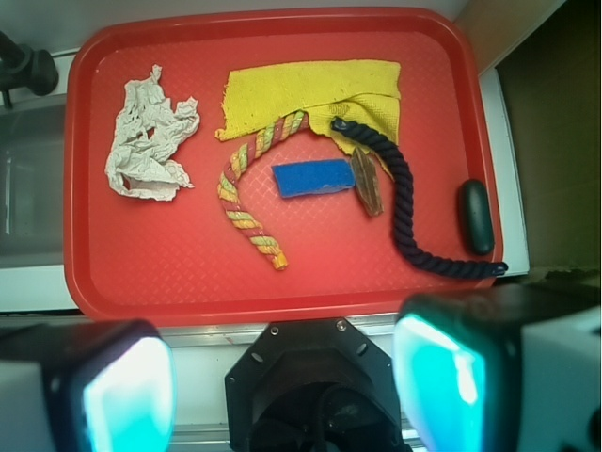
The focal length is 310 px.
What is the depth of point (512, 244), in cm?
29.6
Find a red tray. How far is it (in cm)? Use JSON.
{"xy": [166, 263], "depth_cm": 28.9}
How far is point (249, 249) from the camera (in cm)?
29.1
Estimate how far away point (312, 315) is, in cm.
27.2
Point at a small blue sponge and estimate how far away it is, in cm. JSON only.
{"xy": [323, 176], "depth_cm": 27.9}
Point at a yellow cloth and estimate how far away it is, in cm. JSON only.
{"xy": [356, 89], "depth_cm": 28.6}
